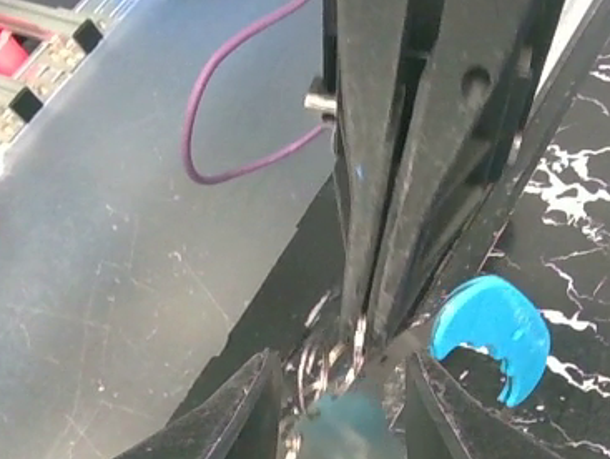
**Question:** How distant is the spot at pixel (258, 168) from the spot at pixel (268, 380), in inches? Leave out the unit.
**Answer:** 18.9

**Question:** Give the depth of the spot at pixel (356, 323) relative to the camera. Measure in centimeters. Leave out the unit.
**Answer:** 18.9

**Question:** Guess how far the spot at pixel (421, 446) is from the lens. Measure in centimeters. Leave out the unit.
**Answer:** 11.1

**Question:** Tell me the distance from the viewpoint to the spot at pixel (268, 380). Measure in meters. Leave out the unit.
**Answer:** 0.126

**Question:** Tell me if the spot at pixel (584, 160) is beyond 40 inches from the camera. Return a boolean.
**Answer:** False

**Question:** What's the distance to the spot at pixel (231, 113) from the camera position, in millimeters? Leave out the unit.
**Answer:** 648

